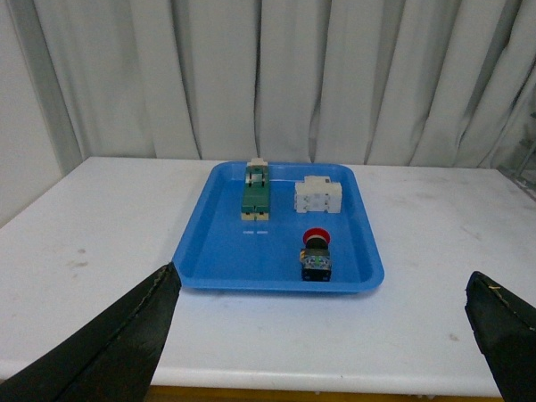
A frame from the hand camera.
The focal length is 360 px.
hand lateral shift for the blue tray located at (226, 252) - 9.1 centimeters left
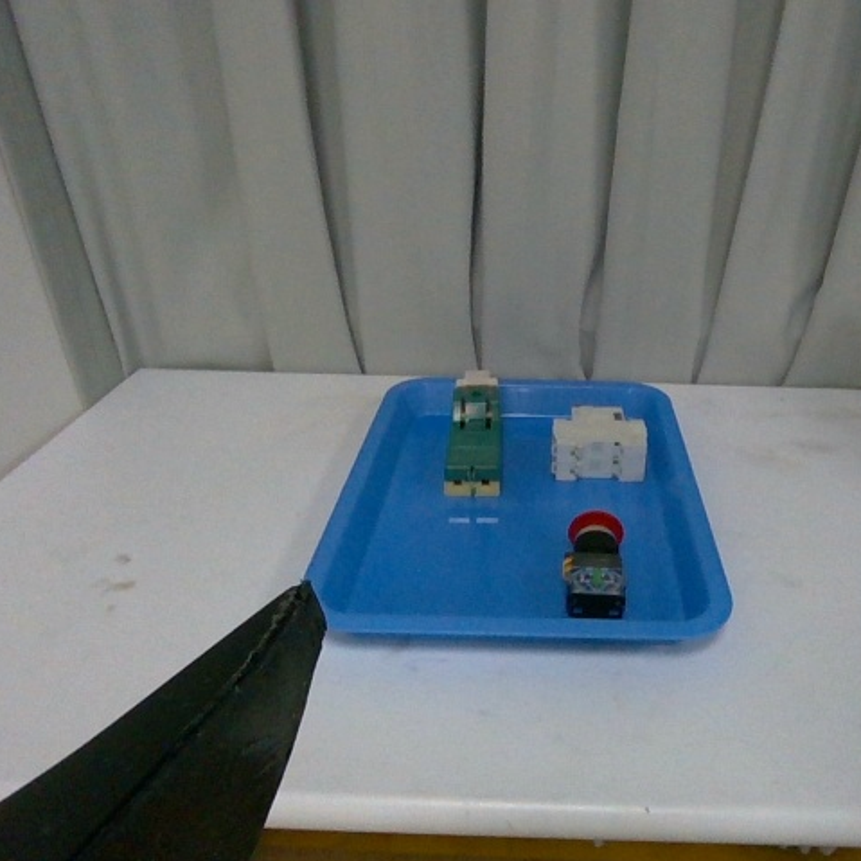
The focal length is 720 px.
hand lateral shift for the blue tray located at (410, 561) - 9.6 centimeters left
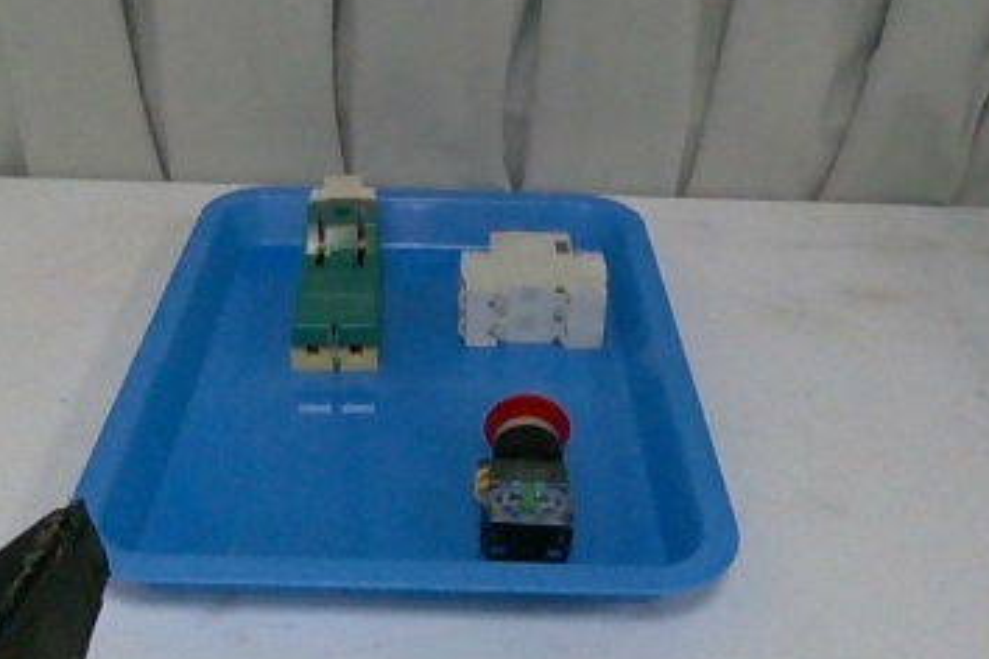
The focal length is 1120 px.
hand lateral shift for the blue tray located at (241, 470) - 9.6 centimeters left
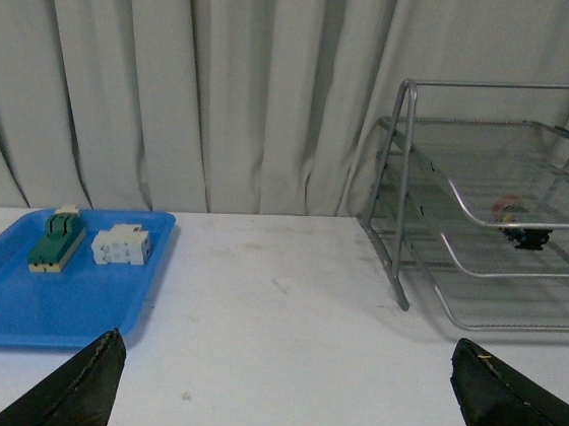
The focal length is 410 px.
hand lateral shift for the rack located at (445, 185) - 20.1 centimeters right
